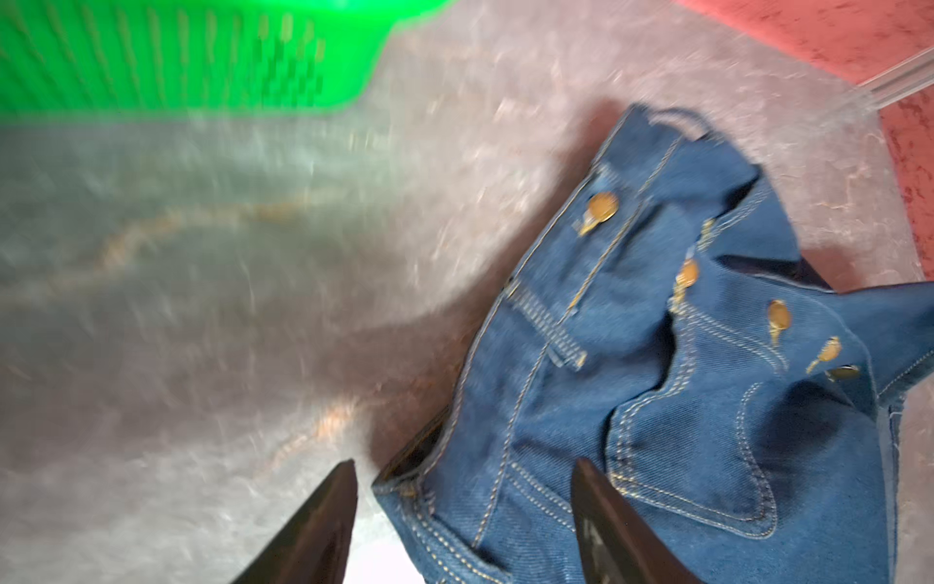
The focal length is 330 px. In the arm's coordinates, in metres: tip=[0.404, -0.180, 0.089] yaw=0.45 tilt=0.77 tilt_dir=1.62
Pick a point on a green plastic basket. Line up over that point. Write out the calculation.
Green plastic basket: pixel (89, 55)
Spot straight below the gripper: (405, 435)
Gap right in the picture ≈ -0.118 m
Gap up in the picture ≈ 0.122 m
Picture right, in the arm's axes = (cos(yaw), sin(yaw)) = (cos(0.45), sin(0.45)) = (0.900, 0.435)
Picture up, in the arm's axes = (-sin(yaw), cos(yaw)) = (-0.435, 0.900)
Move = gap right × picture right + gap up × picture up = -0.118 × (0.900, 0.435) + 0.122 × (-0.435, 0.900) = (-0.159, 0.058) m
New position = tip + move = (0.404, -0.180) + (-0.159, 0.058) = (0.245, -0.122) m
Length of the move = √((-0.159)² + 0.058²) = 0.169 m
Already lined up (within 0.02 m)? 0.169 ≥ 0.02, so no
